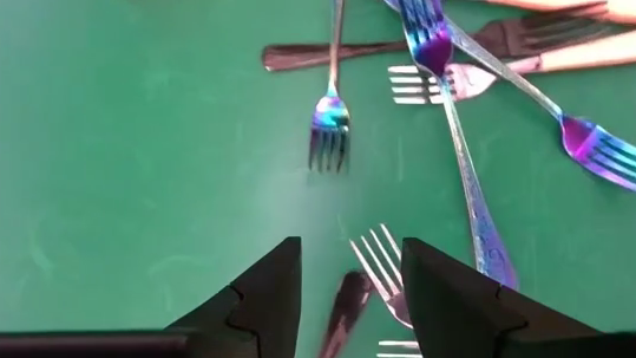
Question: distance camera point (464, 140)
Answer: It's about 238 mm away.

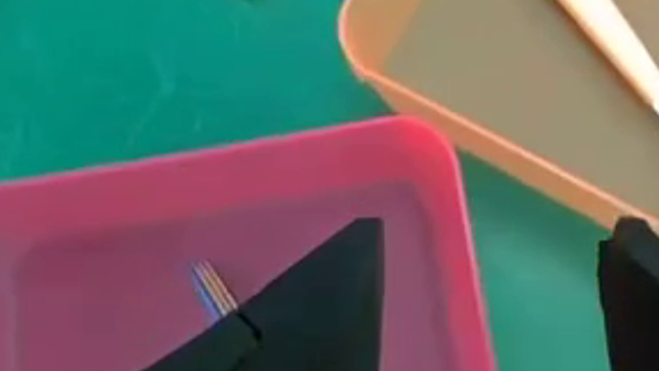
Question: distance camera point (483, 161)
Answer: It's about 293 mm away.

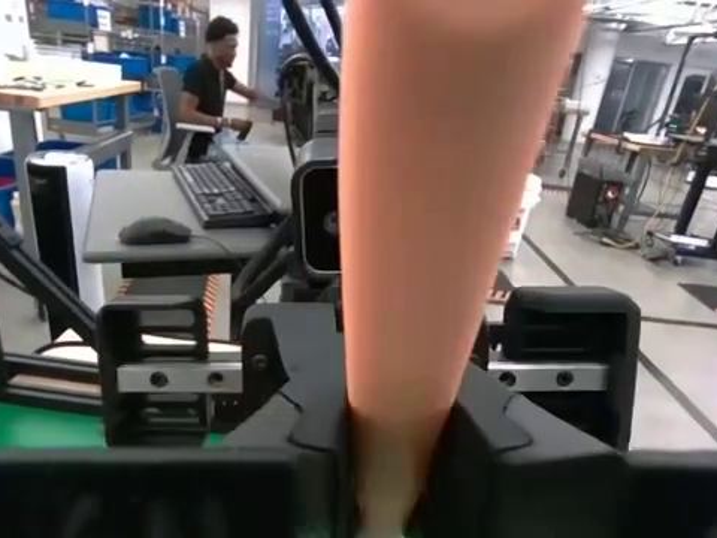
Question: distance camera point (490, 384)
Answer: It's about 80 mm away.

